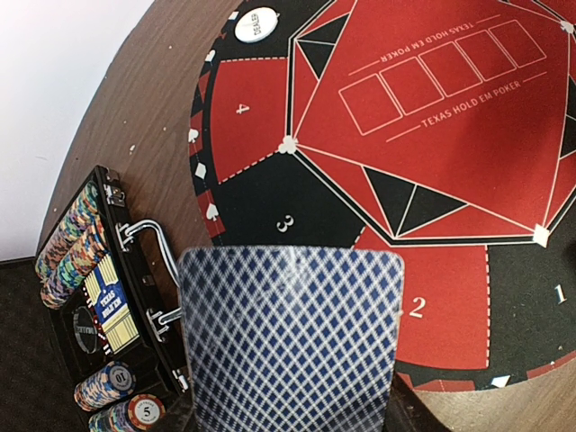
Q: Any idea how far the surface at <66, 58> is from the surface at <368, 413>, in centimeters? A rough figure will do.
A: 52 centimeters
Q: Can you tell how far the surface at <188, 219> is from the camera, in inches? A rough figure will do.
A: 11 inches
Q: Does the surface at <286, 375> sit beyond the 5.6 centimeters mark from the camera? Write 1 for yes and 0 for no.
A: 1
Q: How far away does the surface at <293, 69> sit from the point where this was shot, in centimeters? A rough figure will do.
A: 25 centimeters
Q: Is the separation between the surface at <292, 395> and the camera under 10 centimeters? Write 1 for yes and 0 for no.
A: 1
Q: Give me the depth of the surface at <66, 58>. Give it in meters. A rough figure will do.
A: 0.31 meters
